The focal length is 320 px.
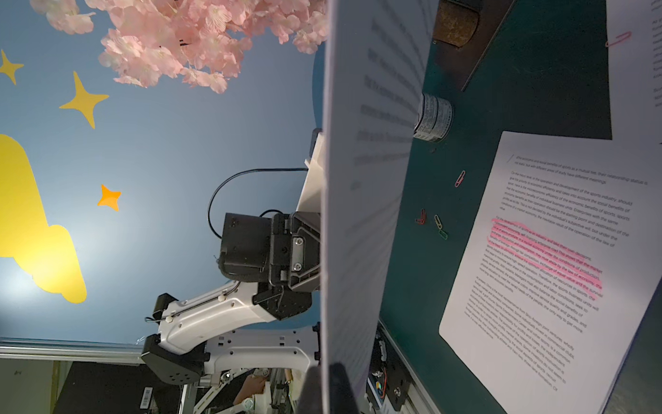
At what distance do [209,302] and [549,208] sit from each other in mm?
449

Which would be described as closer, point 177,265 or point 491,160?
point 491,160

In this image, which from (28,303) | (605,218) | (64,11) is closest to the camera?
(605,218)

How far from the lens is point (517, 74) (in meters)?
0.446

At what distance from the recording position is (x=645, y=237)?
287 mm

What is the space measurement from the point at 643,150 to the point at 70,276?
105.4cm

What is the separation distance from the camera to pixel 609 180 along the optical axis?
321 millimetres

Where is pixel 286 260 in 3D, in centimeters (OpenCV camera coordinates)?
(-4.1, 4.5, 29.7)

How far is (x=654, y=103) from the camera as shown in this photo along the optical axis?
0.295m

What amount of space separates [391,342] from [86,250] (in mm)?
743

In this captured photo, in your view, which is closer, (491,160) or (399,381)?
(491,160)

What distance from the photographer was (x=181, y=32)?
40.3 cm

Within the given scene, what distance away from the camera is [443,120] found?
562mm

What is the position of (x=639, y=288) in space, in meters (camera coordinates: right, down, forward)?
(0.264, 0.065, 0.285)

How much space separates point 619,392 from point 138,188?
87.8 cm

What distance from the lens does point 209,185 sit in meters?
0.799

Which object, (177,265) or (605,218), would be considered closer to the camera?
(605,218)

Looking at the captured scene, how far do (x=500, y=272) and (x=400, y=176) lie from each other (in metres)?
0.369

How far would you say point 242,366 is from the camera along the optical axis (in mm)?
561

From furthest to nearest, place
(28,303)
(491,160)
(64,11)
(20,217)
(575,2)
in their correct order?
1. (28,303)
2. (20,217)
3. (491,160)
4. (575,2)
5. (64,11)

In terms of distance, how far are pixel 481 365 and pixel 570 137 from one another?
27.9cm

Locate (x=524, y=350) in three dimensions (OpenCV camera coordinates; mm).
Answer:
(220, 152, 376)

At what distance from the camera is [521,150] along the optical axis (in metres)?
0.420
